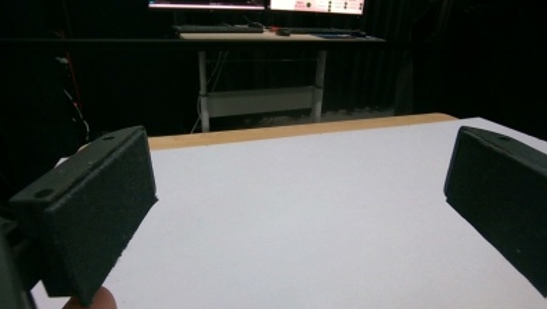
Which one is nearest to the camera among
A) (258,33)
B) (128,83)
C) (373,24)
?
(258,33)

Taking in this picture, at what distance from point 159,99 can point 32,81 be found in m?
0.866

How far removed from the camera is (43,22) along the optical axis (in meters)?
1.163

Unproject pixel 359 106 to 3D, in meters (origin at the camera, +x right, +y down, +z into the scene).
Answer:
(0.777, -0.439, 2.703)

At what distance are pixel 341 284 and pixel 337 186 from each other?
155 mm

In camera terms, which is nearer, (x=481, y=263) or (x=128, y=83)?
(x=481, y=263)

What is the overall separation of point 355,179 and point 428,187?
0.307 feet

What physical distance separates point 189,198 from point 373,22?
2.418 meters

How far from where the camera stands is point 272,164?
0.430 meters

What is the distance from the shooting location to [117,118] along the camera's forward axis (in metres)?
1.908

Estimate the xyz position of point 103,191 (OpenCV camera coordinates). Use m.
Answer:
(-0.040, 0.009, 0.072)

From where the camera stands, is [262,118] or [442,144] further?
[262,118]

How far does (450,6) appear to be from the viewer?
3.287 feet

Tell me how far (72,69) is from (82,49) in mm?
1004

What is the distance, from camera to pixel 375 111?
2.723 metres

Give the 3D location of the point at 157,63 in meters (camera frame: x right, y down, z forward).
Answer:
(-0.716, -0.563, 1.845)

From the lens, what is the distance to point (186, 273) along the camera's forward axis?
9.78 inches

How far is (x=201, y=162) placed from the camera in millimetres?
424

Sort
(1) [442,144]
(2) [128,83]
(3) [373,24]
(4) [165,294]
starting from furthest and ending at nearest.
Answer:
(3) [373,24] > (2) [128,83] > (1) [442,144] > (4) [165,294]

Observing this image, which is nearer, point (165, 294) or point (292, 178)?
point (165, 294)

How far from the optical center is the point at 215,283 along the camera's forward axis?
0.787 ft

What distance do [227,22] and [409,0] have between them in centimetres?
156.3

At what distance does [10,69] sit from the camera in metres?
1.002
